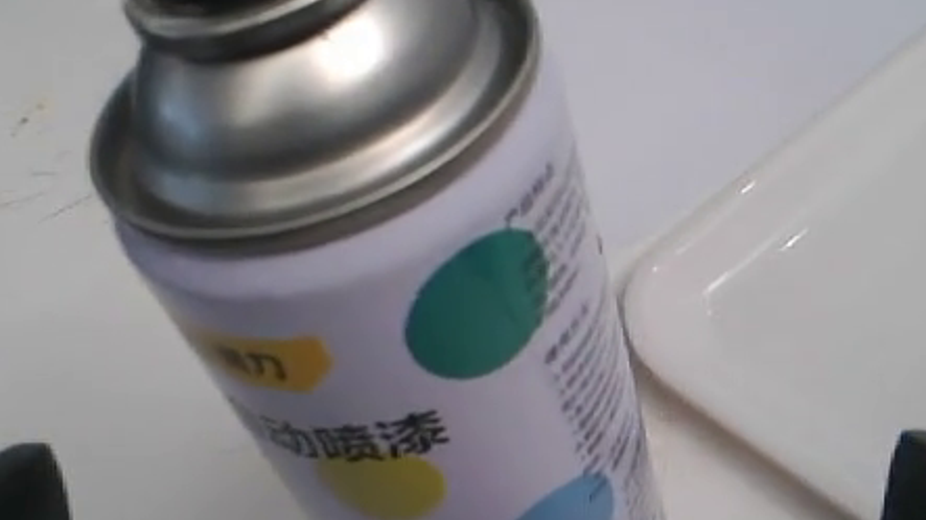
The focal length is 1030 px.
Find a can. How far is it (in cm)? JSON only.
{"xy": [417, 391], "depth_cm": 12.7}
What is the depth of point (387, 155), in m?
0.111
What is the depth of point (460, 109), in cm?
11.4
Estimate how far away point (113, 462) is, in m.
0.276
